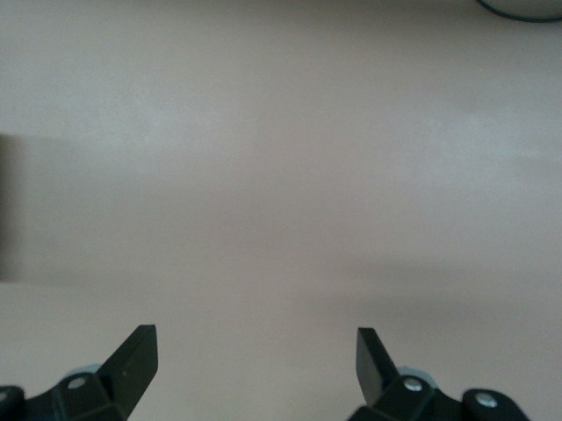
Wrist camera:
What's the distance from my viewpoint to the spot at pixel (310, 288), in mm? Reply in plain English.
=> The distance from the camera to the spot at pixel (310, 288) is 584 mm.
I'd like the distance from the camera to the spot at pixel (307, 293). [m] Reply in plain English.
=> The spot at pixel (307, 293) is at a depth of 0.584 m.
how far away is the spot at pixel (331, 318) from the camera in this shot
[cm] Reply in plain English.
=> Looking through the camera, the spot at pixel (331, 318) is about 58.9 cm away.
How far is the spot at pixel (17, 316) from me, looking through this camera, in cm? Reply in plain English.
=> The camera is separated from the spot at pixel (17, 316) by 59.1 cm.
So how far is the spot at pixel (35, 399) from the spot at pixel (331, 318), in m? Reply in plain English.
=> The distance from the spot at pixel (35, 399) to the spot at pixel (331, 318) is 0.523 m.
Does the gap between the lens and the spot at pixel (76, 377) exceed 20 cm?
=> No
